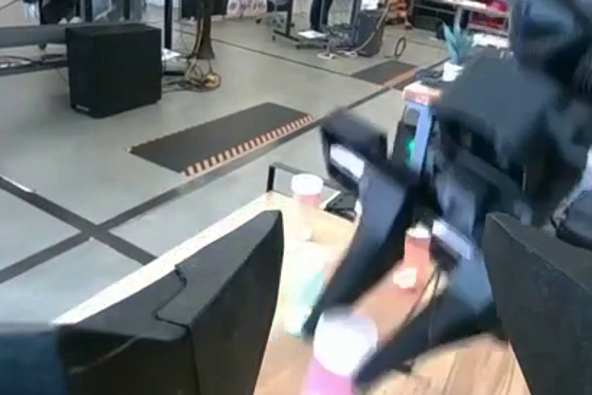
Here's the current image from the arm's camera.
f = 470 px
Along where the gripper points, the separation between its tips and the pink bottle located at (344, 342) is 0.058 m.
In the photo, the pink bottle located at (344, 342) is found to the left of the gripper.
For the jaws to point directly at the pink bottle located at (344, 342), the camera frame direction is down.
